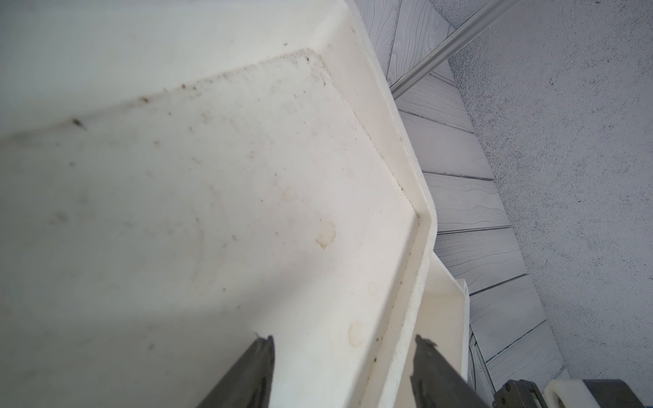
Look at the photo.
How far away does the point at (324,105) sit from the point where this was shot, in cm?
About 15.1 cm
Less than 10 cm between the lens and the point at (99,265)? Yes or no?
Yes
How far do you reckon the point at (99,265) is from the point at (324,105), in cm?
About 13.3 cm
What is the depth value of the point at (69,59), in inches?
About 2.7 in
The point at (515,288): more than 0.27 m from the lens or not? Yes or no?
Yes
